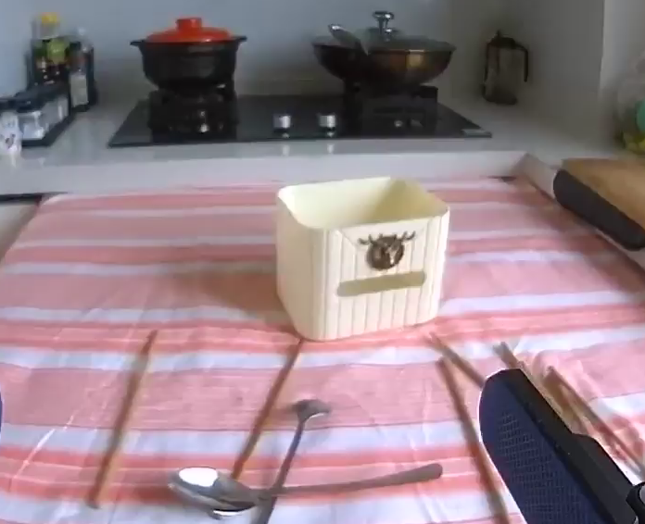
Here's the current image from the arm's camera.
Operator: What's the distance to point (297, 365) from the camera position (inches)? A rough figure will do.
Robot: 22 inches.
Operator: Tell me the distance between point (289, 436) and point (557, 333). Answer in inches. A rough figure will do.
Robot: 13 inches.
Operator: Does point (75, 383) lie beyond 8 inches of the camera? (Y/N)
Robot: Y.
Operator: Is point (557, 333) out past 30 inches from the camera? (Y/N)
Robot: N.
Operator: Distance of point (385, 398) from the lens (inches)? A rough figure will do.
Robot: 20 inches.
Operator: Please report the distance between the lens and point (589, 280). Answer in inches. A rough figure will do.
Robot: 28 inches.
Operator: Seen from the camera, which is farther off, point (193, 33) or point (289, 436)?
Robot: Point (193, 33).
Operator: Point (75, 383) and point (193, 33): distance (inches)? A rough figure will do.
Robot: 33 inches.
